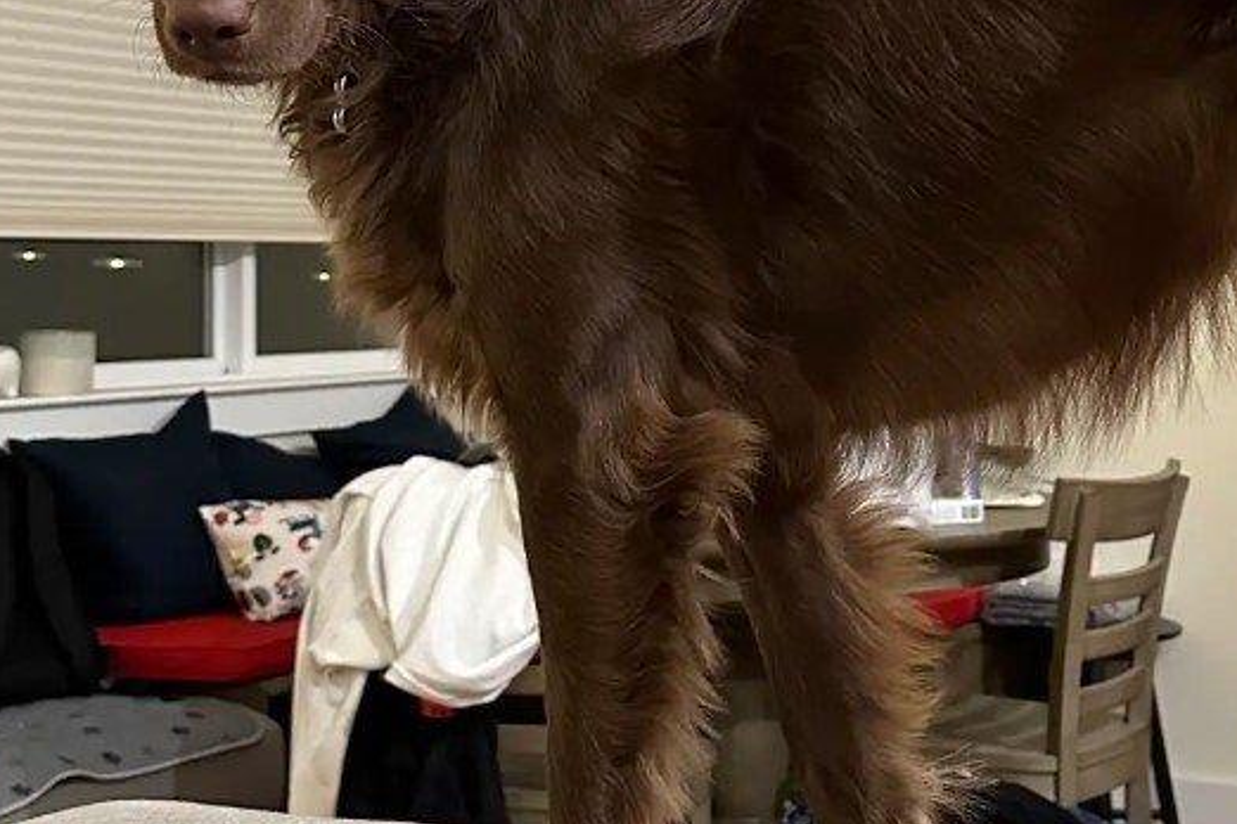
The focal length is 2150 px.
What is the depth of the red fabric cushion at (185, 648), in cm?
426.6
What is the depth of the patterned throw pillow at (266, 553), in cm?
447.5
